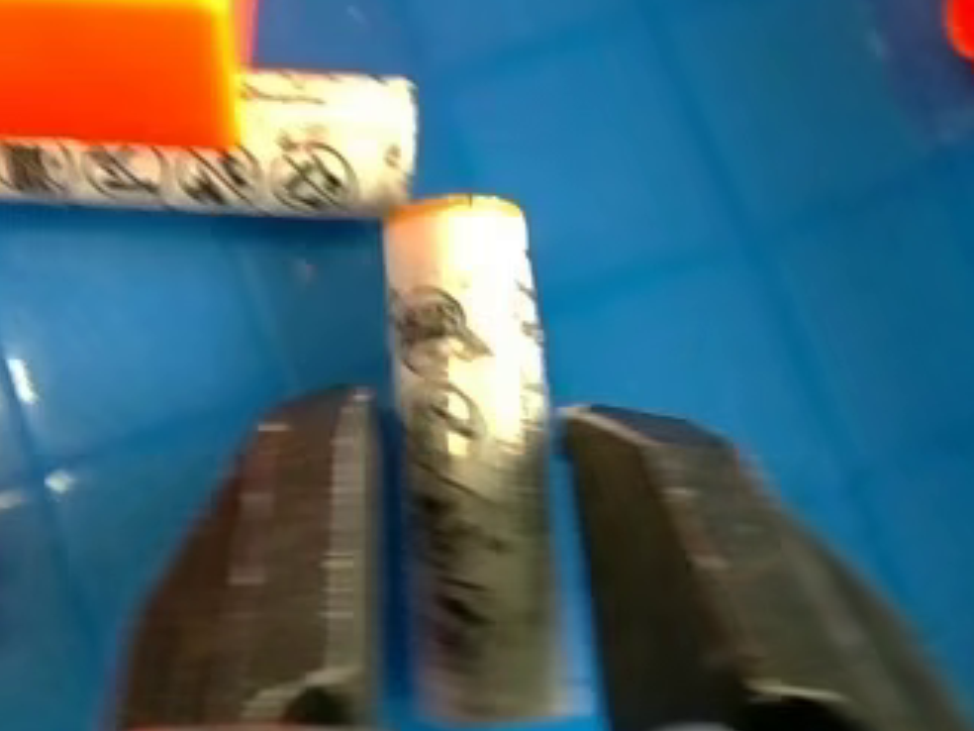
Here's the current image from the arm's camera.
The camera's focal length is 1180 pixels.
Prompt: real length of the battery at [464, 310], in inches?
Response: It's about 1.9 in long.

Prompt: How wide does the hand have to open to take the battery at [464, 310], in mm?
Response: 13 mm

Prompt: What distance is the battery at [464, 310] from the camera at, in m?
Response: The battery at [464, 310] sits about 0.108 m away.

